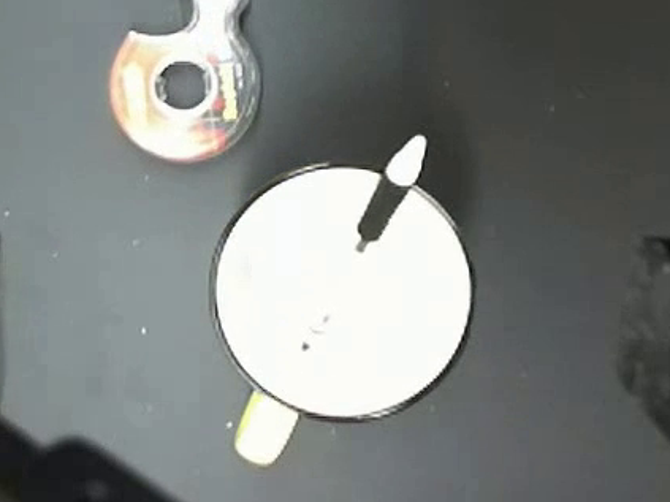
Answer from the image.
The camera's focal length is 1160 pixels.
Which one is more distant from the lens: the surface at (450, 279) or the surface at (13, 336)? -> surface at (13, 336)
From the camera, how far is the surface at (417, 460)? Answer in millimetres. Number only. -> 541
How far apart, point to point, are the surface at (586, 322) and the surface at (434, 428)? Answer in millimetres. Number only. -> 80
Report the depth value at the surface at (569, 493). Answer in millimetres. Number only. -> 547
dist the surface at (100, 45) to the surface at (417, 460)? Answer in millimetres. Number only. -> 232
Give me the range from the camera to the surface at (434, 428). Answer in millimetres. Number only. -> 540
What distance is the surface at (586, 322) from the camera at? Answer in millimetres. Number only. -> 539
